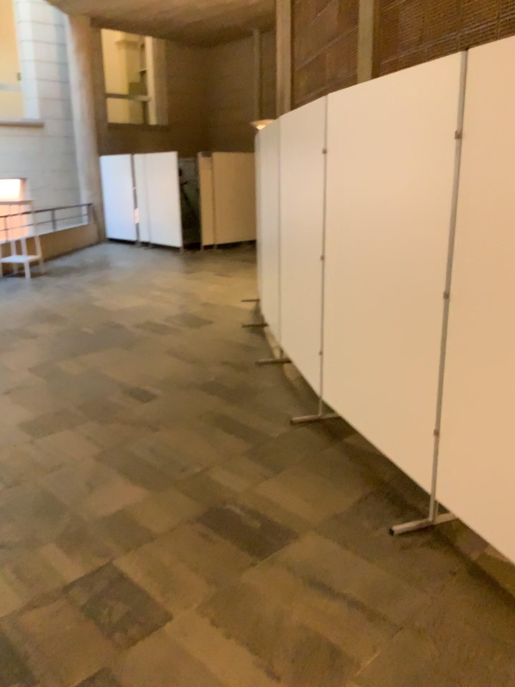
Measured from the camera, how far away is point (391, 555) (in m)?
2.36

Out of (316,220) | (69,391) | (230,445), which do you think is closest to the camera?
(230,445)

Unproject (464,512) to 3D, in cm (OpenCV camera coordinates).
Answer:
(83, 71, 229)

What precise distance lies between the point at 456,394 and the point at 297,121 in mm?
2302

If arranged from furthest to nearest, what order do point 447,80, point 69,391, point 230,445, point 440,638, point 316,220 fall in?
1. point 69,391
2. point 316,220
3. point 230,445
4. point 447,80
5. point 440,638

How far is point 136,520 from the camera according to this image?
2637 mm

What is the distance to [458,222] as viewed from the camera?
2164 mm

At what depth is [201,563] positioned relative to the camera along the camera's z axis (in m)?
2.33

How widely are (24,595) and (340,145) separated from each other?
2.55m

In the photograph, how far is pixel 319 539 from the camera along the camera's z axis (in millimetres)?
2467

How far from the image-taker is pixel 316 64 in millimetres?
4246

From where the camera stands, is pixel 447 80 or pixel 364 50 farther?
pixel 364 50

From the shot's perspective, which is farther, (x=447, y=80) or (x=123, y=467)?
(x=123, y=467)

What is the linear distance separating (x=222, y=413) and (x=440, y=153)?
7.21ft

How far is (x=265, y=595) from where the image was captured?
2.15 meters

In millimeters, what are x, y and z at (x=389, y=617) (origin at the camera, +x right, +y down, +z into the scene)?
(470, 998, 2037)

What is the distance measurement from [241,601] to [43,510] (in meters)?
1.15

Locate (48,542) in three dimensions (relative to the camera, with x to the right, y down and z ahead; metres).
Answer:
(-0.90, 0.89, 2.49)

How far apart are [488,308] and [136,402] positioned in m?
2.59

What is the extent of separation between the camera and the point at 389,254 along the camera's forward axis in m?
2.68

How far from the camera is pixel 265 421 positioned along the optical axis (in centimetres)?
367

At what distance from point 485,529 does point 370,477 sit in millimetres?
800

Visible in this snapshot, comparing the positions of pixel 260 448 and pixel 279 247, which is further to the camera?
pixel 279 247
